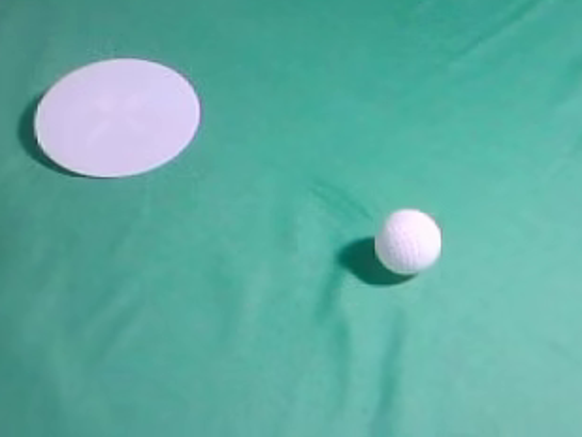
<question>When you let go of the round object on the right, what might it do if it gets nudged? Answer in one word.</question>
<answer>Roll</answer>
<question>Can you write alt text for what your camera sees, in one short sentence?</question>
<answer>A white golf ball and a flat, pale oval object lie apart on green fabric.</answer>
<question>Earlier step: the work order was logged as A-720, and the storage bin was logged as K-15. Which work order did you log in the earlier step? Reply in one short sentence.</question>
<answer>The work order was logged as A-720.</answer>
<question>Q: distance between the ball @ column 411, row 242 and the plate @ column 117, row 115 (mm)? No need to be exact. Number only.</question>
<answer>272</answer>
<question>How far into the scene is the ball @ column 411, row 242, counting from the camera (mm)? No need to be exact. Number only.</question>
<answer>540</answer>
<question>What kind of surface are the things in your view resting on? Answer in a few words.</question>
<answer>A slightly wrinkled green cloth</answer>
